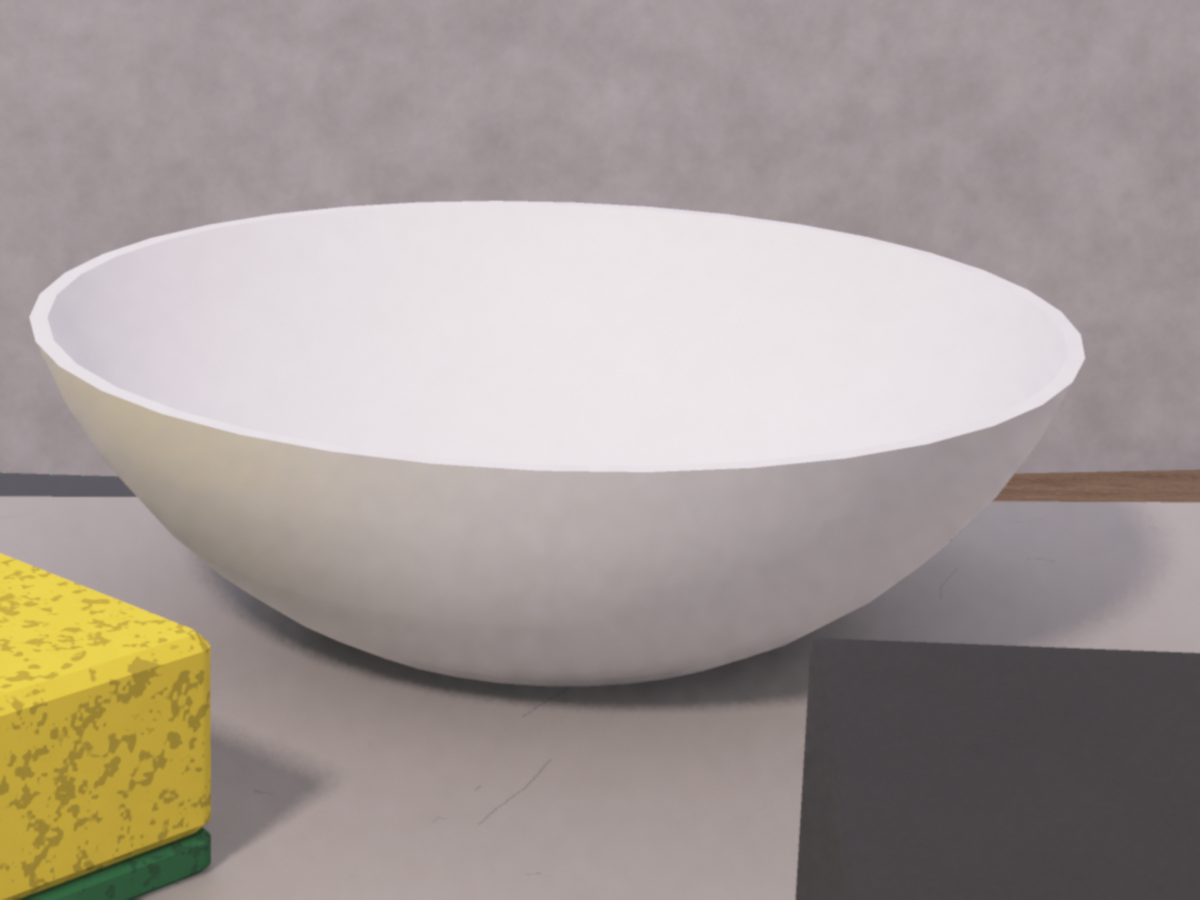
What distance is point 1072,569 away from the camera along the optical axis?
0.576 metres

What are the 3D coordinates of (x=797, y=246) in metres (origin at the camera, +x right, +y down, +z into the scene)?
(0.040, -0.041, 0.605)

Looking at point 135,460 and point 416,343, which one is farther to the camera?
point 416,343

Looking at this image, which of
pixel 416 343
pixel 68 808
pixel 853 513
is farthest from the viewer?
pixel 416 343

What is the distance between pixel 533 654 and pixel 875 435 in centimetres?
11.8

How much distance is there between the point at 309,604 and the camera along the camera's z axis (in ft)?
1.601

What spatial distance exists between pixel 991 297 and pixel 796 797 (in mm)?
137

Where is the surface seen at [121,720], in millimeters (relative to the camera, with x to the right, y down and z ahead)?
(-66, 37, 414)

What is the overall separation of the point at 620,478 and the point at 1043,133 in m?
2.611

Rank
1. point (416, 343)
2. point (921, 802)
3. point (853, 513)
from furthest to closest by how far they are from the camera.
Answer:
point (416, 343), point (853, 513), point (921, 802)

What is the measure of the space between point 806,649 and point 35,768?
168mm

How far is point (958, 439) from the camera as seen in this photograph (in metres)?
0.471

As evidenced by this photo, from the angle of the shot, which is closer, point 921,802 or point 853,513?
point 921,802

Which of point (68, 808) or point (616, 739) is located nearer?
point (68, 808)

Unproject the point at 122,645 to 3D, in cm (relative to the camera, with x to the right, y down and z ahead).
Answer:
(-6.7, 2.7, 41.9)

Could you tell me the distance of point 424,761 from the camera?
0.476 m

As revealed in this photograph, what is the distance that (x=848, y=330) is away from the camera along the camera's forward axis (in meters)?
0.594

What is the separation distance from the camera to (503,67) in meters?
2.885

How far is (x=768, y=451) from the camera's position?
0.590 m

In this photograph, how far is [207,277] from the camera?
0.583 meters

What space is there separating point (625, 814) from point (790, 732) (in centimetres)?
4.4

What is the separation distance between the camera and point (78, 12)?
2.799 metres

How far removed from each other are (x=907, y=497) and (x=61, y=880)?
145mm
